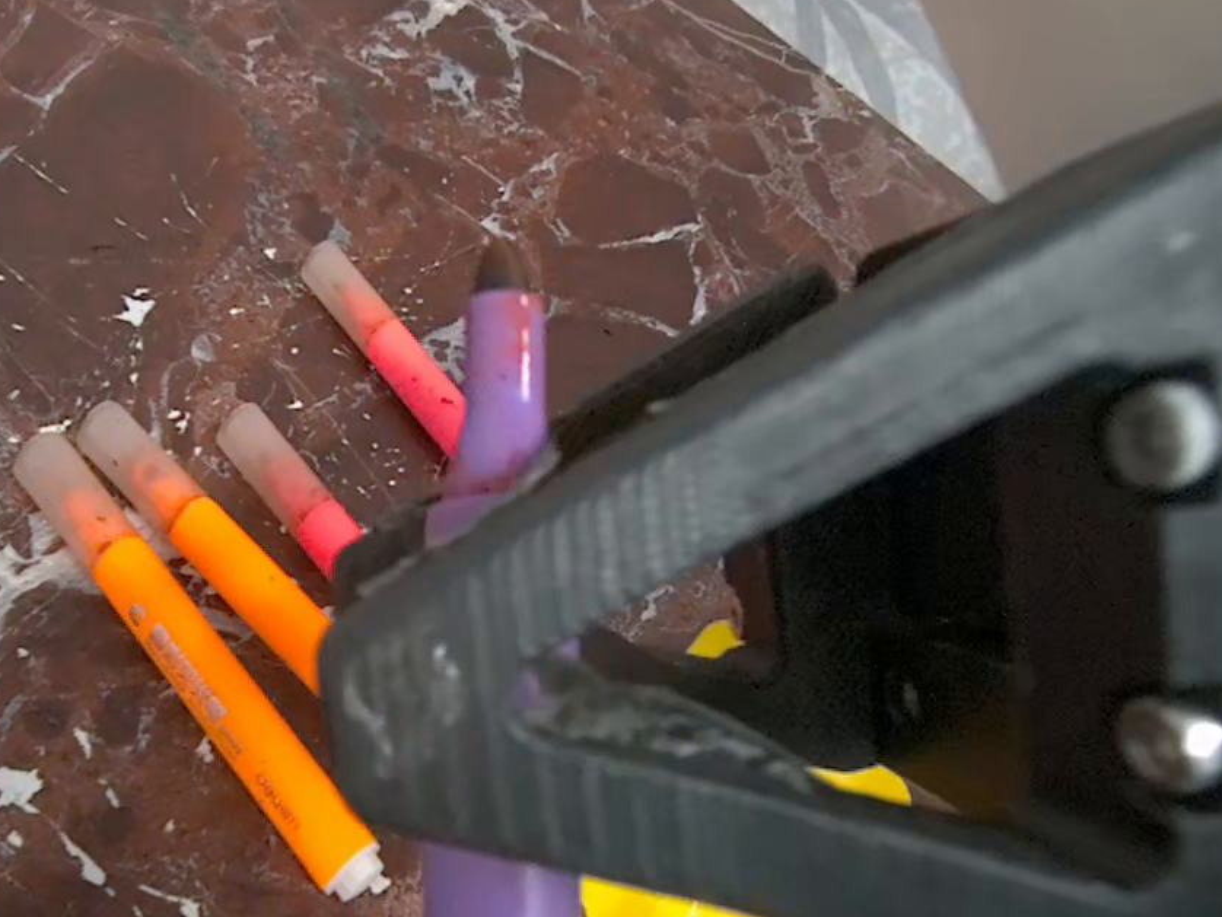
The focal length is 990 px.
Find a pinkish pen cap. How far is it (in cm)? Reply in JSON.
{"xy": [131, 459], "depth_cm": 25.7}
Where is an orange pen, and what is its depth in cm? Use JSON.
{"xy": [248, 734], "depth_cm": 22.8}
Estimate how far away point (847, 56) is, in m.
0.592
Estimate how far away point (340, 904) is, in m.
0.228
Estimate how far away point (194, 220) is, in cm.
32.4
